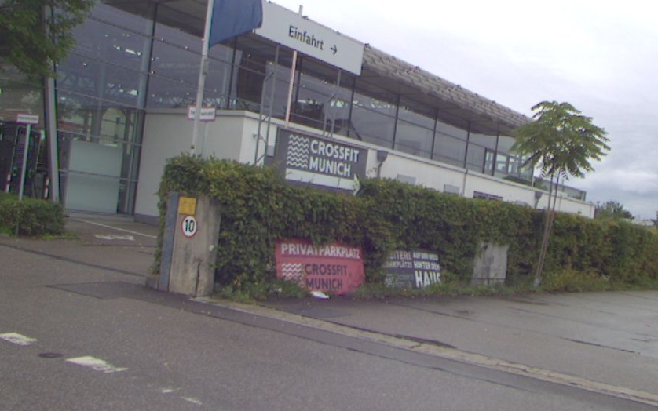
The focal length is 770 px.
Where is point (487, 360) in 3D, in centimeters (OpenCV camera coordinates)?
(156, 147, 749)

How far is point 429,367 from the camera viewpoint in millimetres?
6936

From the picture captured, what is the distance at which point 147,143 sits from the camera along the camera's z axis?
24.5 meters

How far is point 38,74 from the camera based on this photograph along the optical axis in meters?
18.3

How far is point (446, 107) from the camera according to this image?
37657 millimetres

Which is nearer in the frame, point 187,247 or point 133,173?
point 187,247

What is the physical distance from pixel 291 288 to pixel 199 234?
167 centimetres

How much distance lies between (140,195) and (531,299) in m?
13.5

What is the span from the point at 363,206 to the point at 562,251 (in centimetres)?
957

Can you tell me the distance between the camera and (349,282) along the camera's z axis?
1244 centimetres

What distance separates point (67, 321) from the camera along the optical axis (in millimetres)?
7973

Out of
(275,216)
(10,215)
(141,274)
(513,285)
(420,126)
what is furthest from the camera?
(420,126)

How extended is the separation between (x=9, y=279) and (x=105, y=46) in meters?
22.8

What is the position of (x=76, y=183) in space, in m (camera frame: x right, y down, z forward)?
(-7.34, -0.59, 23.20)

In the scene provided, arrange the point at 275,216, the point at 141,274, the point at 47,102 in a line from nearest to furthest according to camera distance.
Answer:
the point at 275,216 < the point at 141,274 < the point at 47,102

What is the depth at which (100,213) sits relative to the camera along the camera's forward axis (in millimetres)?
23492

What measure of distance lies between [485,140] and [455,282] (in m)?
30.4

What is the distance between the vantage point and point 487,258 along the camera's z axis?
16.6 meters

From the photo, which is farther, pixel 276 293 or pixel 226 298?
pixel 276 293

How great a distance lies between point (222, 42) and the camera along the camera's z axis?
413 inches

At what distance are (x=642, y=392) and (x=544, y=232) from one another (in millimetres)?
12729

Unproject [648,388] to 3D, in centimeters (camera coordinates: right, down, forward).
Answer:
(293, 162, 691)

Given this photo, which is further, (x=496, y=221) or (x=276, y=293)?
(x=496, y=221)
